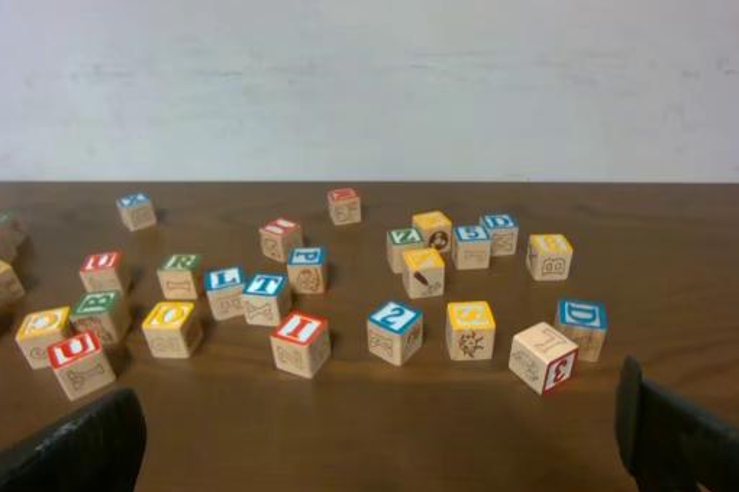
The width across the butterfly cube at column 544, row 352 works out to 2 inches.
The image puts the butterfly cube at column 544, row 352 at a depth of 12 inches.
